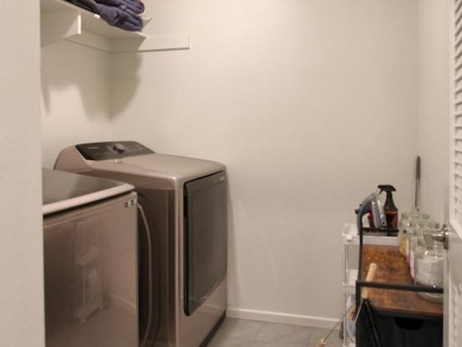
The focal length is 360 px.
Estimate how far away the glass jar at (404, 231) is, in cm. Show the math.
Opposite edges: (404, 212), (402, 254)
Real size ≈ 19.8 cm
Apparent size = √((404 - 402)² + (254 - 212)²) = 42 px
Depth = focal length × real size / apparent size = 360 × 19.8 / 42 = 169.7 cm
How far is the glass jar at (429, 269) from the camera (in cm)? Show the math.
Opposite edges: (435, 242), (432, 301)
Real size ≈ 20.9 cm
Apparent size = √((435 - 432)² + (301 - 242)²) = 59 px
Depth = focal length × real size / apparent size = 360 × 20.9 / 59 = 127.5 cm
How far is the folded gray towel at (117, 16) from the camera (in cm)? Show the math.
Opposite edges: (97, 13), (143, 23)
Real size ≈ 29.2 cm
Apparent size = √((143 - 97)² + (23 - 13)²) = 47 px
Depth = focal length × real size / apparent size = 360 × 29.2 / 47 = 223.7 cm
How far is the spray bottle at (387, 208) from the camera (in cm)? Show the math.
Opposite edges: (385, 184), (396, 232)
Real size ≈ 26.3 cm
Apparent size = √((396 - 385)² + (232 - 184)²) = 49 px
Depth = focal length × real size / apparent size = 360 × 26.3 / 49 = 193.2 cm
